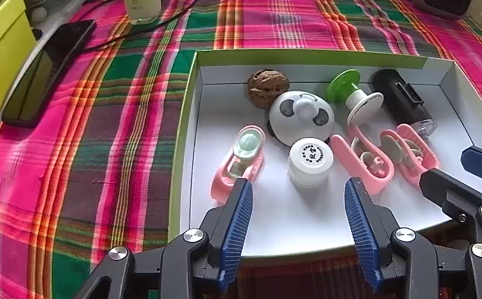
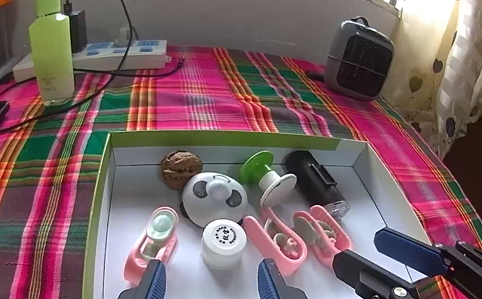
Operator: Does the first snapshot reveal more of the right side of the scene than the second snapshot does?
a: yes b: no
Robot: b
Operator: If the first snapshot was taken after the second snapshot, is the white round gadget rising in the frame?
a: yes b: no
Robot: a
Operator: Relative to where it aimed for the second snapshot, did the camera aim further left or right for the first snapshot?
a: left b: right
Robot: a
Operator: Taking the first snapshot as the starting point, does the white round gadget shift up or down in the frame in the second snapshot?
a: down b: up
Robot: a
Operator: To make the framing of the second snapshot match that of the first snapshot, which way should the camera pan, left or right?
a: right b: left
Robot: b
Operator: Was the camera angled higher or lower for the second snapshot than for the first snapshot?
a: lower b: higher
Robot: b
